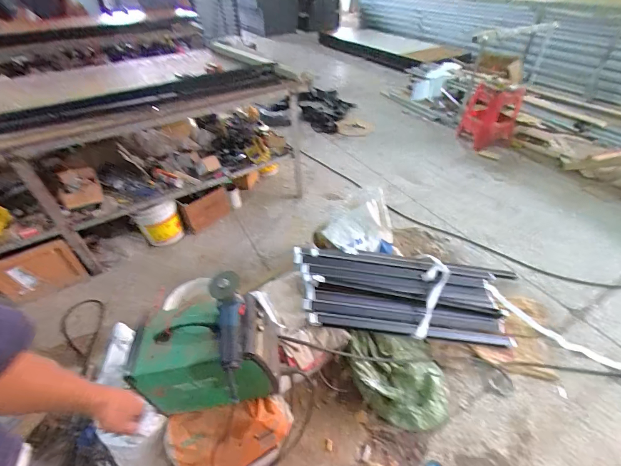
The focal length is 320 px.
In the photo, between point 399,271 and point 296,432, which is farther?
point 399,271

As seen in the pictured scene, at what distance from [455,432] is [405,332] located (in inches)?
15.88

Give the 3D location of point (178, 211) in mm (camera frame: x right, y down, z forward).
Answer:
(-856, -137, 2066)

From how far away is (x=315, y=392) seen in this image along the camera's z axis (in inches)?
52.79

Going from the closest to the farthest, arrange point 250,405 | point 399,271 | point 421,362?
1. point 250,405
2. point 421,362
3. point 399,271

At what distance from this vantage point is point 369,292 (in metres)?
1.401

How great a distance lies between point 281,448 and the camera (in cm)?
119.9

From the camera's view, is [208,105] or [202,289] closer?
[202,289]

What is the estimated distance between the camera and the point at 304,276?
135.8cm

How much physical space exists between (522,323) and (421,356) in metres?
0.595

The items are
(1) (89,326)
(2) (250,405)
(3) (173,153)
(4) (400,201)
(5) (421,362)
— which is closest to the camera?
(2) (250,405)

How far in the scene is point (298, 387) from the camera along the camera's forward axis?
1.353m

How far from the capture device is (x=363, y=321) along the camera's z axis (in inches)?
51.29

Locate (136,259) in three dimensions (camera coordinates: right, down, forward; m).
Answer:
(-1.082, 0.167, 1.975)

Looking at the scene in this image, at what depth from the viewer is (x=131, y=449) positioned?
1023mm

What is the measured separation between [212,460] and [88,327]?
1.131 metres

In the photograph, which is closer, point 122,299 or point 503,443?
point 503,443

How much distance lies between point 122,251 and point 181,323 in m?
1.329

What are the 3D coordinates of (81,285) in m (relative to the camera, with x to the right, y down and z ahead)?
(-1.340, 0.308, 1.860)

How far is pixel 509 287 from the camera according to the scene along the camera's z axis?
1.698 meters

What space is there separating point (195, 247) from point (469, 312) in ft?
5.353

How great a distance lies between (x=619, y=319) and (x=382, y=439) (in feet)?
4.456

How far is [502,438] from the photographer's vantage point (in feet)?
3.991
